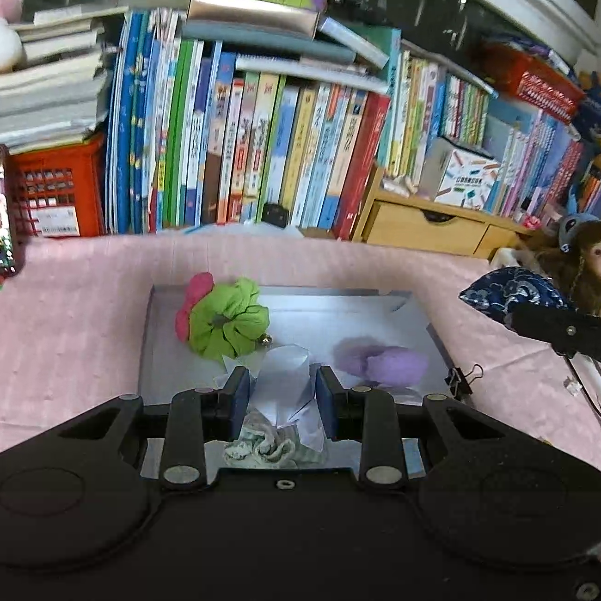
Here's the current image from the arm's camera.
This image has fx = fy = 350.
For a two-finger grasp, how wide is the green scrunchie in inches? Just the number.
2.8
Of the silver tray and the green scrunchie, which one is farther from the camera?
silver tray
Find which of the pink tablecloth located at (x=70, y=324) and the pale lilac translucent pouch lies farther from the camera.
pink tablecloth
